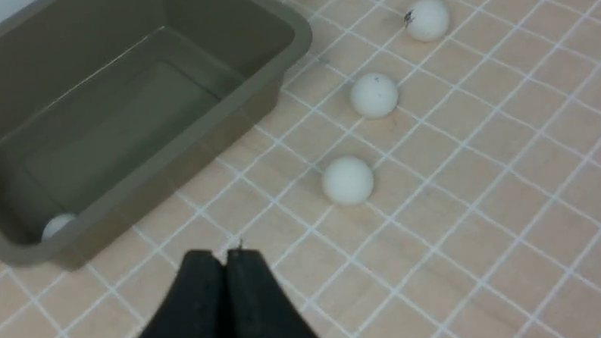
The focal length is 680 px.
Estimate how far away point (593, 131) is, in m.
0.573
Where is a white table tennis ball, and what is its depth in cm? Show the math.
Pixel: (348, 176)
Edges: (321, 181), (374, 181)
Span in pixels = 374 - 321 = 53 px
Actual span ≈ 4.0 cm
Depth = focal length × actual span / span in pixels = 680 × 4.0 / 53 = 51.3 cm
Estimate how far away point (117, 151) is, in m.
0.624
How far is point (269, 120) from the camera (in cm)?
62.8
